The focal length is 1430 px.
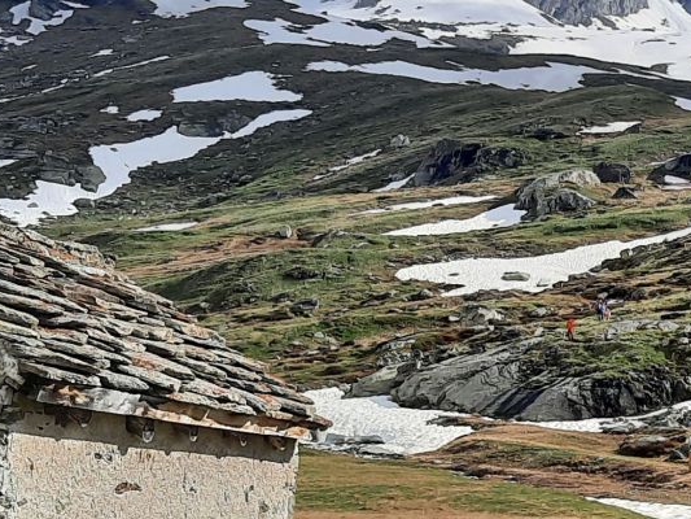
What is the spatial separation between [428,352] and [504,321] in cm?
799

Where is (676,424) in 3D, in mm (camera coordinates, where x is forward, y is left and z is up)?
(48305, -11421, -5722)

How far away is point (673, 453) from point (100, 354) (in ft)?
108

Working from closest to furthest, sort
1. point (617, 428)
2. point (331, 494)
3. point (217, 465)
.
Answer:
1. point (217, 465)
2. point (331, 494)
3. point (617, 428)

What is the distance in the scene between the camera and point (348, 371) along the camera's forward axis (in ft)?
211

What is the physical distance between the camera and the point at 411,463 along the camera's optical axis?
142 feet

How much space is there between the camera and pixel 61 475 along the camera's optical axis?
11842mm

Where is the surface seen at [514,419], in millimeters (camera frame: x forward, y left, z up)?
(52628, -6290, -5949)

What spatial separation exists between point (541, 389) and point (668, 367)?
5.25m

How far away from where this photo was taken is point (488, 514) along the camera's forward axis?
2781cm

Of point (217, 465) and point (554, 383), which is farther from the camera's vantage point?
point (554, 383)

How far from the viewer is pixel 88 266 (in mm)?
15826

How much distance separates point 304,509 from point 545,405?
27.6m

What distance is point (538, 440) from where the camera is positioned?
46349mm

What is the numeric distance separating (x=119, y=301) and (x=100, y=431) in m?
2.81

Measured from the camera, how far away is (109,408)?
11.8 m

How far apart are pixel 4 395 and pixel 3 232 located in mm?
3880

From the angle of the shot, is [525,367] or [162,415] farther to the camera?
[525,367]

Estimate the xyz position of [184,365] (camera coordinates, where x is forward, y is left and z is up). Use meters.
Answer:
(13.93, 1.50, -1.01)

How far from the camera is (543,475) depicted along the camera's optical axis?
127 feet

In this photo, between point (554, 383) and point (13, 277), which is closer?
point (13, 277)

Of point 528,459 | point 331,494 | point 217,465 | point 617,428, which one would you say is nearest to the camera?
point 217,465

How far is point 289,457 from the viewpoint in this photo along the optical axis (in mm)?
15801
